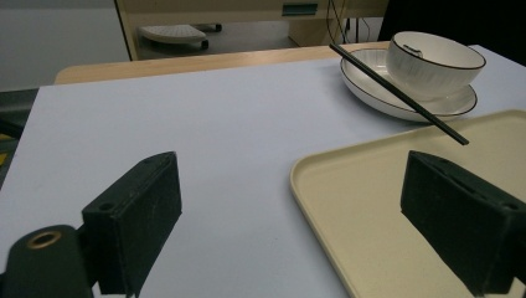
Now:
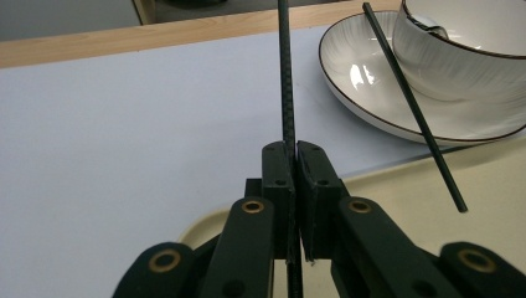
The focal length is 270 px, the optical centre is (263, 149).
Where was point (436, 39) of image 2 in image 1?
[417, 59]
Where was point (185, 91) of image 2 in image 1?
[250, 94]
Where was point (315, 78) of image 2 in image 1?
[336, 89]
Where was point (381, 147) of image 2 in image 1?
[390, 126]
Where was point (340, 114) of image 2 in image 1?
[359, 109]
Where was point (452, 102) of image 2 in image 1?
[426, 102]
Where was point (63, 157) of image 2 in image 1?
[181, 132]
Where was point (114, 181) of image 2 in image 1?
[225, 146]
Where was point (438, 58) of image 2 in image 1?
[419, 71]
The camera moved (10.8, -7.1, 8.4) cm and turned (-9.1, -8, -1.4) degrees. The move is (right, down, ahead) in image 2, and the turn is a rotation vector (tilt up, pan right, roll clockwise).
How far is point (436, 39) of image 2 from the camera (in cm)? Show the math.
In image 1: (417, 59)
Lens distortion: small
With the camera's turn undone = (417, 59) rotated by (9.1, 8, 1.4) degrees = (489, 1)
Parallax in x = 489 - 436 = 53 px
Pixels from centre = 489 - 263 = 226 px
Depth = (focal length · move right - pixels from centre · move ahead) / parallax = (270 · 10.8 - 226 · 8.4) / 53 = (2916 - 1898.4) / 53 = 1017.6 / 53 = 19.2 cm
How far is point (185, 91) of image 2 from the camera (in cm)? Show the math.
In image 1: (250, 94)
Lens distortion: small
With the camera's turn undone = (250, 94) rotated by (9.1, 8, 1.4) degrees = (290, 47)
Parallax in x = 290 - 185 = 105 px
Pixels from centre = 290 - 263 = 27 px
Depth = (focal length · move right - pixels from centre · move ahead) / parallax = (270 · 10.8 - 27 · 8.4) / 105 = (2916 - 226.8) / 105 = 2689.2 / 105 = 25.6 cm
